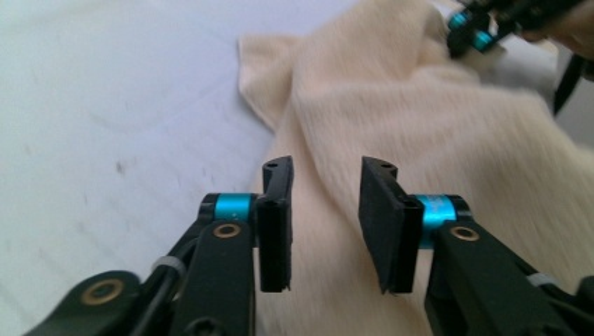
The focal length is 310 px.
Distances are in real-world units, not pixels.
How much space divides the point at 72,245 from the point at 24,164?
0.068 meters

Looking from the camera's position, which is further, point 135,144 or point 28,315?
point 135,144

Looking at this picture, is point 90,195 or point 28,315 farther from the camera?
point 90,195

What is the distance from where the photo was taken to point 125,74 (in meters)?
0.247

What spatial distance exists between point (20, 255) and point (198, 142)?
0.372ft

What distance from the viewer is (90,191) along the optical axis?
0.591 feet

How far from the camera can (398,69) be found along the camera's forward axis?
25.7 cm

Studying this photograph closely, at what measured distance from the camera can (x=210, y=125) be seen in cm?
22.9

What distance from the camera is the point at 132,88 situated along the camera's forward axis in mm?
238

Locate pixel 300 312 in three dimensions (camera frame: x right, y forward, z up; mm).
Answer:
(2, 151, -72)

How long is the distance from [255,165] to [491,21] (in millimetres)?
260

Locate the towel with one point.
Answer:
(436, 118)

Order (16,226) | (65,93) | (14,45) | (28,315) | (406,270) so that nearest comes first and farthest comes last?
(406,270) < (28,315) < (16,226) < (65,93) < (14,45)

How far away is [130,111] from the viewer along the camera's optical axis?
224 mm

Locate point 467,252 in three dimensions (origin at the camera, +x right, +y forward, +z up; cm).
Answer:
(3.6, 6.4, -1.8)

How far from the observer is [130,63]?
10.07 inches

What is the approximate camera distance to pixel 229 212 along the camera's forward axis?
0.274 ft
